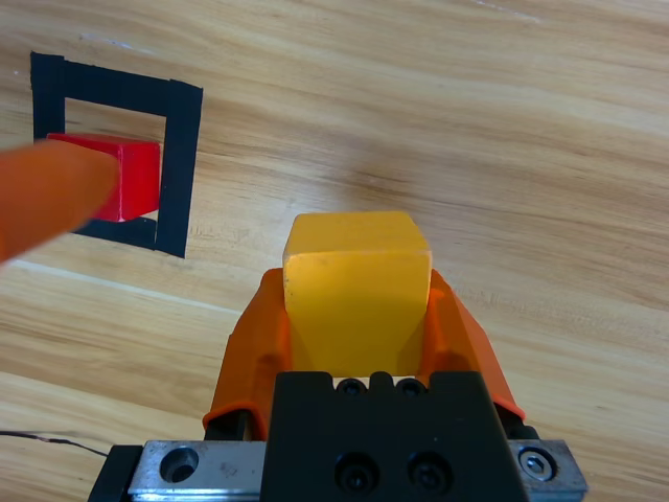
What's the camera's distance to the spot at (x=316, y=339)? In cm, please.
12.2 centimetres
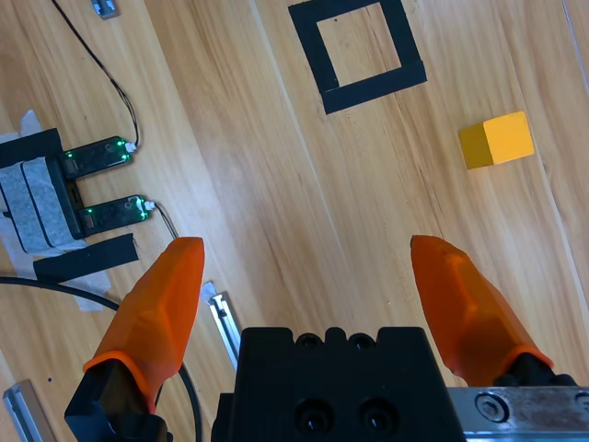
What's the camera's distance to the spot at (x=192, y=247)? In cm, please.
12.8 centimetres
